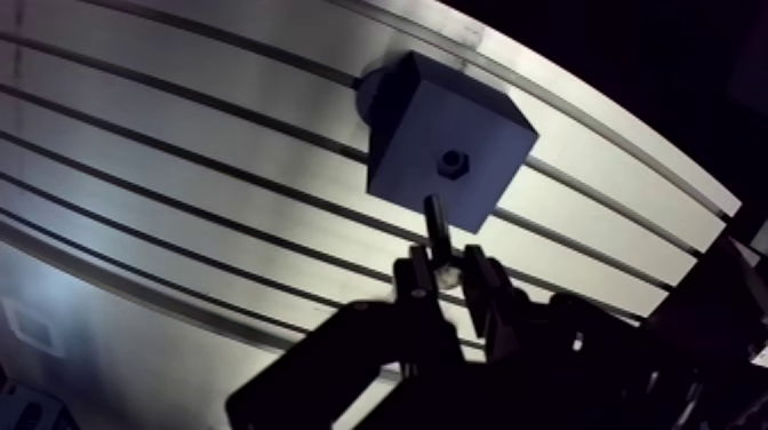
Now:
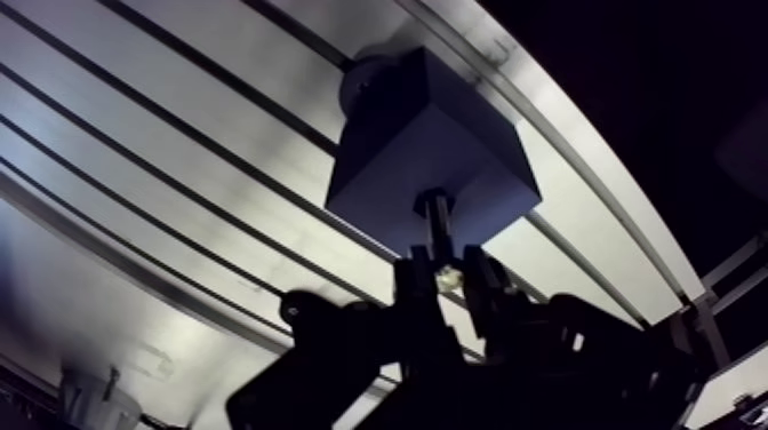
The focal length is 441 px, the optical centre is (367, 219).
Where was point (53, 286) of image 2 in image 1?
[139, 356]
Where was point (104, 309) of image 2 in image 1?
[192, 367]
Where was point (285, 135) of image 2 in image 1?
[322, 157]
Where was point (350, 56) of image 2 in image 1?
[357, 75]
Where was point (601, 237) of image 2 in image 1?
[622, 176]
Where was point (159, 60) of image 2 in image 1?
[200, 119]
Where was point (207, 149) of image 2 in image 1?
[258, 186]
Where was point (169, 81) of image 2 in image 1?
[213, 135]
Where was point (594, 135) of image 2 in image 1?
[579, 83]
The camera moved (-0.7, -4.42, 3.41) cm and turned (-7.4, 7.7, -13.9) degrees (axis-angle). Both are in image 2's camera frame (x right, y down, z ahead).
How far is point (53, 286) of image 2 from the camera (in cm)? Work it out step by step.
Same point in image 1: (139, 356)
Lens distortion: too large to triangulate
Depth ~ 39.1 cm
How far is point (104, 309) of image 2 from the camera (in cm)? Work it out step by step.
Same point in image 1: (192, 367)
Lens distortion: too large to triangulate
Depth ~ 40.6 cm
